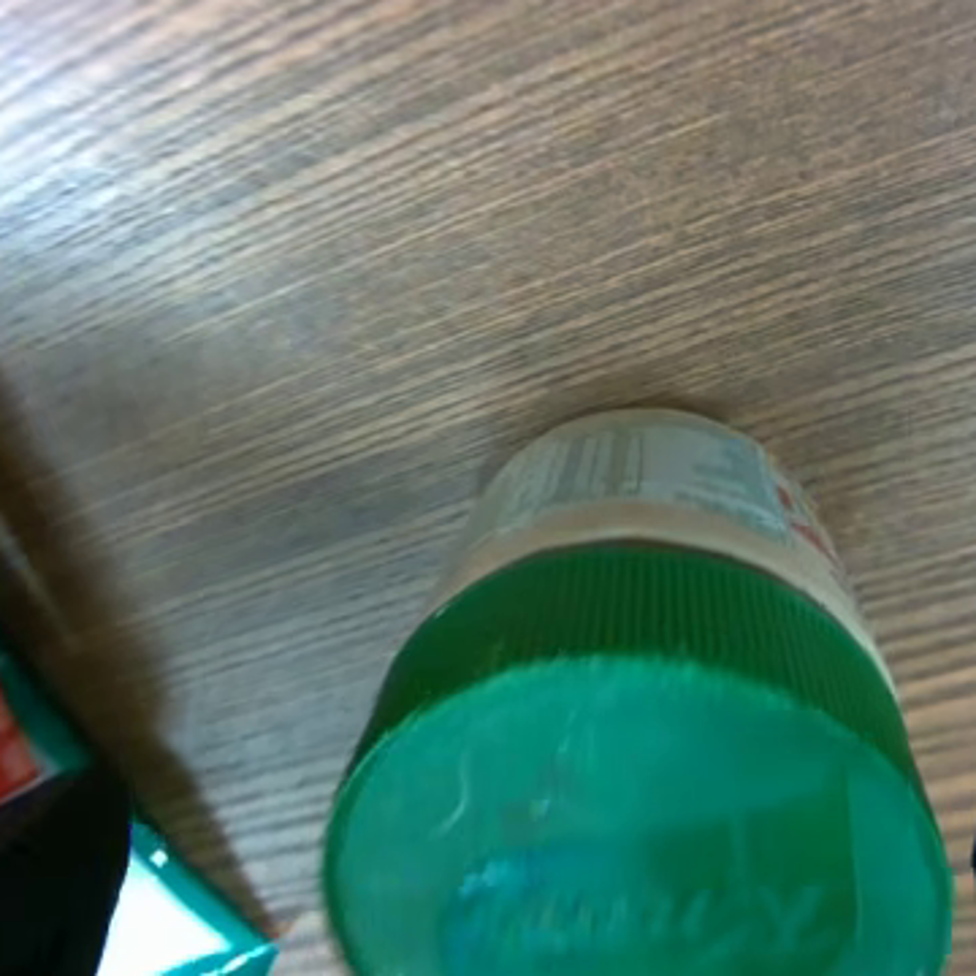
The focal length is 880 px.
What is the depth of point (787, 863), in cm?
8.3
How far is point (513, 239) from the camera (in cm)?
14.9
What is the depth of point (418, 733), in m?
0.083
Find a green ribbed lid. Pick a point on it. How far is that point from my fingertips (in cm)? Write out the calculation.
Where the fingertips would meet: at (550, 809), depth ≈ 9.5 cm
Green ribbed lid: at (630, 809), depth ≈ 8.3 cm
Ahead = object depth - fingertip depth = 8.3 - 9.5 = -1.2 cm
Right of the fingertips ≈ 0.8 cm
Down from the fingertips ≈ -0.4 cm
Distance = √(ahead² + right² + down²) = √((-1.2)² + 0.8² + (-0.4)²) = 1.5 cm
